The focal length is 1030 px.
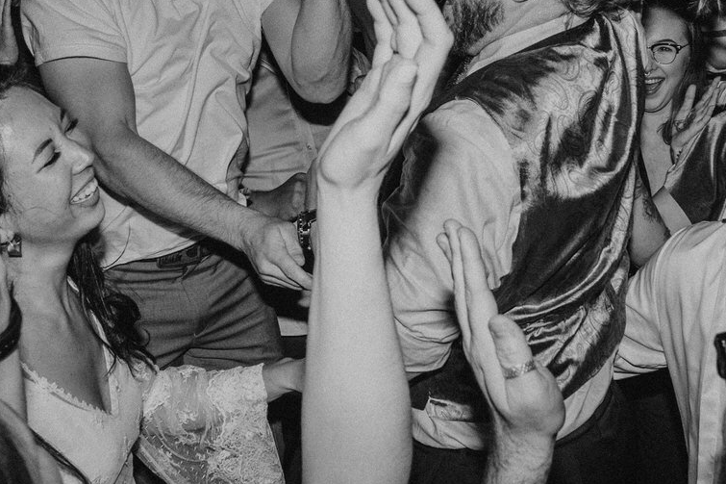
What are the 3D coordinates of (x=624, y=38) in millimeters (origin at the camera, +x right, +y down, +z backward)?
(557, -433, -2137)

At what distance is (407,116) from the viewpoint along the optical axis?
1155mm

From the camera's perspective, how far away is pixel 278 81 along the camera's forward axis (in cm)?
378

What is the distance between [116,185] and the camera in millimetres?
2827

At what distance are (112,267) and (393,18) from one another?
2054 mm

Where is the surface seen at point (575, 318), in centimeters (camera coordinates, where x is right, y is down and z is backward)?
(44, 16, -215)

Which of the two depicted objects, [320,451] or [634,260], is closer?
[320,451]

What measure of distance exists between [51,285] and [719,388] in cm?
131

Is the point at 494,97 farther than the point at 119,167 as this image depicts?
No

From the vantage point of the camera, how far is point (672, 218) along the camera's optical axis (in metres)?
2.91

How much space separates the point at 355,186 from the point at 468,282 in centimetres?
27

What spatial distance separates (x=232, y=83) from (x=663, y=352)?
5.07 feet

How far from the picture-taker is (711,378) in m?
1.97

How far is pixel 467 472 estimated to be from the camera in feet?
7.09

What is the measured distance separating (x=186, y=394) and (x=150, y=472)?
0.87 metres

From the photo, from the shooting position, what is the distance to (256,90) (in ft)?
12.3

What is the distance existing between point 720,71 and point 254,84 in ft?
5.31

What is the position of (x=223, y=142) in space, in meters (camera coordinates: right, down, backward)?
(-0.42, -0.30, -3.15)

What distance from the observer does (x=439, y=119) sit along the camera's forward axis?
1909 millimetres

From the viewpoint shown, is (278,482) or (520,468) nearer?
(520,468)

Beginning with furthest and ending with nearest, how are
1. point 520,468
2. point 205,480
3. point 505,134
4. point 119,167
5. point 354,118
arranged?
point 119,167
point 205,480
point 505,134
point 520,468
point 354,118

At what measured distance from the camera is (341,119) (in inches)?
44.4

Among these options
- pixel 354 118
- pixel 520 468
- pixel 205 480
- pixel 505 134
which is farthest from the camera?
pixel 205 480
